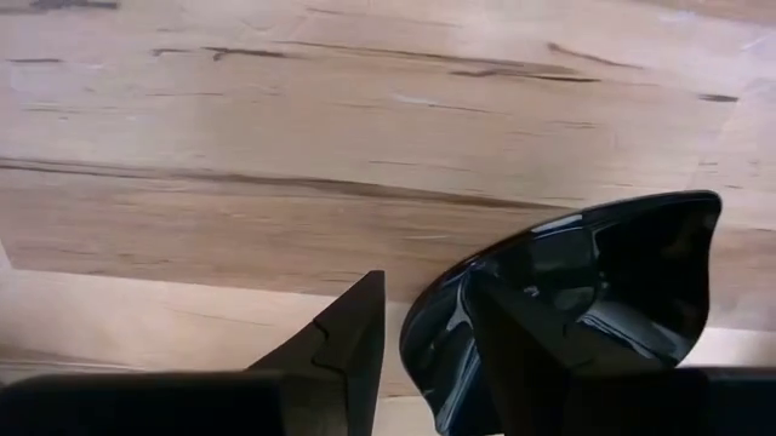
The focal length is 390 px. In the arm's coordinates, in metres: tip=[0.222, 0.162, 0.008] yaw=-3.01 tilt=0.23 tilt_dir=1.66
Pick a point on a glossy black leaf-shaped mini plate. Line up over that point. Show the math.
Glossy black leaf-shaped mini plate: pixel (606, 285)
Spot straight below the gripper: (430, 242)
Error right in the image: about 0.059 m
Error up in the image: about -0.014 m
Image right, in the arm's axes = (cos(yaw), sin(yaw)) = (cos(-3.01), sin(-3.01)) = (-0.991, -0.131)
Image up, in the arm's axes = (-sin(yaw), cos(yaw)) = (0.131, -0.991)
Move = error right * image right + error up * image up = 0.059 * (-0.991, -0.131) + (-0.014) * (0.131, -0.991) = (-0.060, 0.006) m
Goal = tip + move = (0.222, 0.162) + (-0.060, 0.006) = (0.162, 0.168) m
Distance to move = sqrt((-0.060)^2 + 0.006^2) = 0.060 m
Lined up before the move (within 0.02 m)? 0.060 >= 0.02, so no
